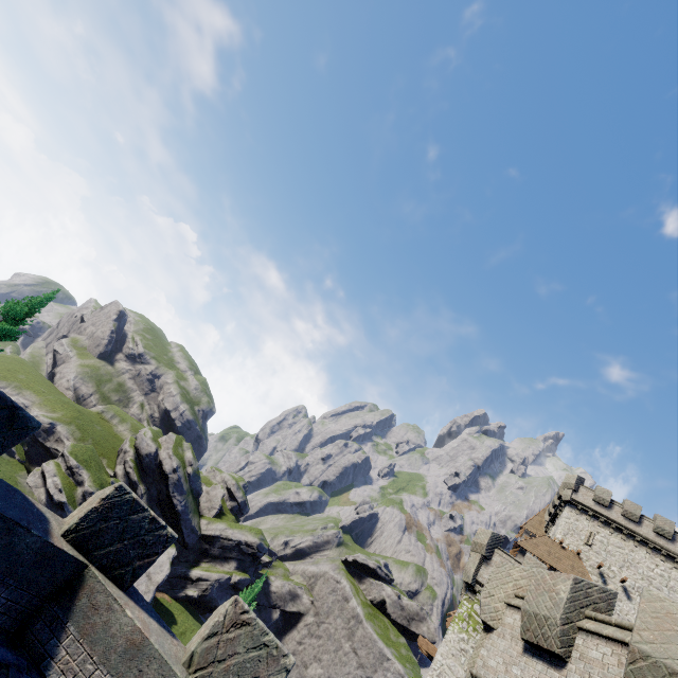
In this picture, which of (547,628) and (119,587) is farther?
(547,628)

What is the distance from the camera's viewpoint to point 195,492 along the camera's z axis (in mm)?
54625

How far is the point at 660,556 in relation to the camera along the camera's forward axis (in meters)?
32.3

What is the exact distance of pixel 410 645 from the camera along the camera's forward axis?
209 ft

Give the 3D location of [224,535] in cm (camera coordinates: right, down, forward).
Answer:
(-1802, 3081, 5316)

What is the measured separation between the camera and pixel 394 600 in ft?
195

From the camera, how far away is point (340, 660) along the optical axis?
164 feet

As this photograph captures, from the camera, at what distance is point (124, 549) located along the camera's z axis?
534 centimetres

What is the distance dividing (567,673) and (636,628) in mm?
2249

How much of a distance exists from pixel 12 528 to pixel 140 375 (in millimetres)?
82403

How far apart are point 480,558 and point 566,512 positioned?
19.0 meters

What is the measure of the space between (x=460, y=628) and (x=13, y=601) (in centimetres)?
2678

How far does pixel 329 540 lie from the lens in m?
76.1

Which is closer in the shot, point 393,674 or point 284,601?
point 393,674

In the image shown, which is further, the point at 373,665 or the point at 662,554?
the point at 373,665

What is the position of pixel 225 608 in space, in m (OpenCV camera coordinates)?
(-1.81, 4.29, 5.39)

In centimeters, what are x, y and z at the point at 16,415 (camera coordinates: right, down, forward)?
(-416, 99, 437)

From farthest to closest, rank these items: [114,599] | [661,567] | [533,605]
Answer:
[661,567]
[533,605]
[114,599]

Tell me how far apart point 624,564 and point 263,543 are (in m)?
47.0

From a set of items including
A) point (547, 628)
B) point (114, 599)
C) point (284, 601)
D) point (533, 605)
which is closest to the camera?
point (114, 599)

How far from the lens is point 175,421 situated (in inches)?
2862

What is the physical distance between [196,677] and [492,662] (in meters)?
8.96

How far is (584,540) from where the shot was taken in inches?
1353
